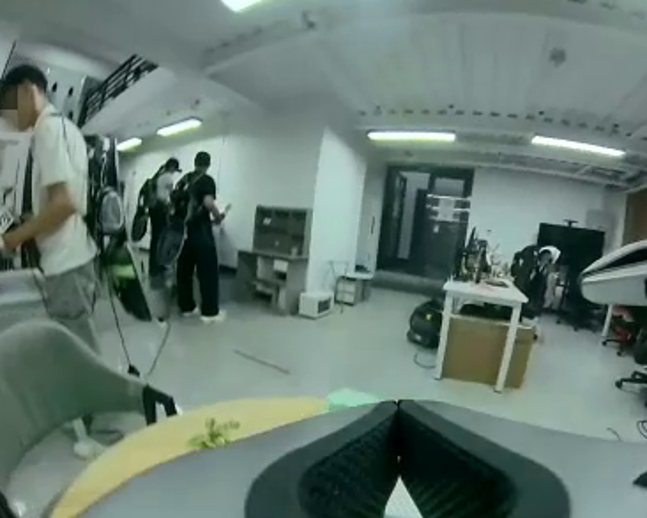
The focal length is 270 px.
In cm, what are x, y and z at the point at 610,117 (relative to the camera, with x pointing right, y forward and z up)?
(321.4, 180.0, 178.6)

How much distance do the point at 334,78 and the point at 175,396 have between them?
341.6cm

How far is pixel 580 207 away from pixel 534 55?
3400mm

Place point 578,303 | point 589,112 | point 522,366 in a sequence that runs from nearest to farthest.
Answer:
point 522,366 → point 589,112 → point 578,303

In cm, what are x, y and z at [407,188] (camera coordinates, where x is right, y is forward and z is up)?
(159.7, 496.6, 140.9)

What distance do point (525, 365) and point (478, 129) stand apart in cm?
300.6

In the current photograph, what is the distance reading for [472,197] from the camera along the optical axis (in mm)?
4358

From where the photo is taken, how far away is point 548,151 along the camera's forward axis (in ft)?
10.246

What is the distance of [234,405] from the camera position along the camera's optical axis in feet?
1.631

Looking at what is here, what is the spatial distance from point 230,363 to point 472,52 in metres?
3.429

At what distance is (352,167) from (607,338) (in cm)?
456.1

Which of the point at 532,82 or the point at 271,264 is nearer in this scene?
the point at 532,82

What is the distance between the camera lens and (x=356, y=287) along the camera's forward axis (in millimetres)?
3808

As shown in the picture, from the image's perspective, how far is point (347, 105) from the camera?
357.1cm

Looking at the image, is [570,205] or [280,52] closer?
[280,52]

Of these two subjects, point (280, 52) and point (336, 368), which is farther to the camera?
point (280, 52)

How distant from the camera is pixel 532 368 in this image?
6.186 ft

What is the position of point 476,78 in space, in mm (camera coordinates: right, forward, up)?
(1522, 2258, 1987)

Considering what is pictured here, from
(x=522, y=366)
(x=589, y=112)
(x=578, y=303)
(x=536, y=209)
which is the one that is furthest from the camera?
(x=536, y=209)

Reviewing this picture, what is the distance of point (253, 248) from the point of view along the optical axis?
3.743m

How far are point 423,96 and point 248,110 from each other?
260.9cm

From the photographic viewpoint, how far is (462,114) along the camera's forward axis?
10.062 ft

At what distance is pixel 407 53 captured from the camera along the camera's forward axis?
2.195m
